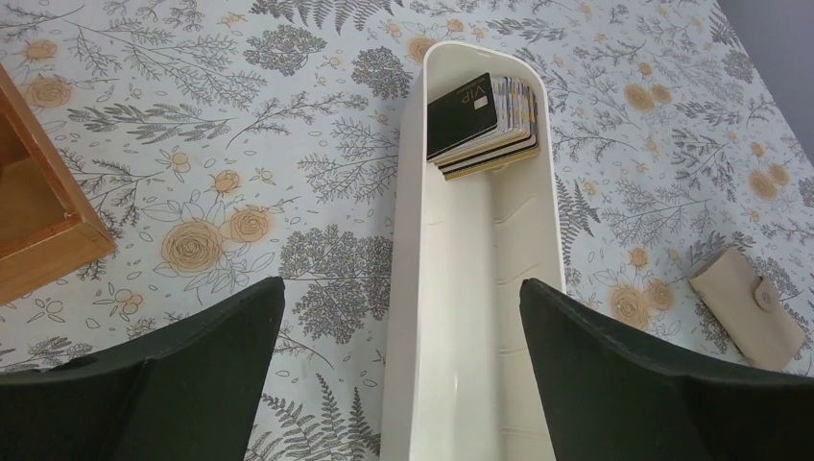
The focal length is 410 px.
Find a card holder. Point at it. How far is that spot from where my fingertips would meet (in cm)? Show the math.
Where the fingertips would meet: at (403, 287), depth ≈ 14.9 cm
Card holder: at (738, 293), depth ≈ 38.8 cm
Ahead = object depth - fingertip depth = 38.8 - 14.9 = 23.9 cm
Right of the fingertips ≈ 31.5 cm
Down from the fingertips ≈ 3.7 cm
Straight-line distance = sqrt(ahead^2 + right^2 + down^2) = sqrt(23.9^2 + 31.5^2 + 3.7^2) = 39.7 cm
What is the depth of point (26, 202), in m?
0.268
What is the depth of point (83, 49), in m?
0.318
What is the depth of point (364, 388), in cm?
28.5
